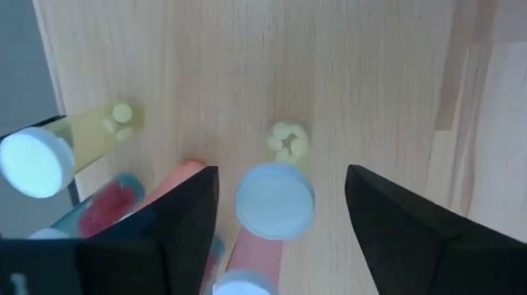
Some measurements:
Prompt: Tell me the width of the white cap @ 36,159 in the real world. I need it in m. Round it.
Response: 0.03

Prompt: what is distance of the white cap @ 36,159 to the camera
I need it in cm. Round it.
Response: 11

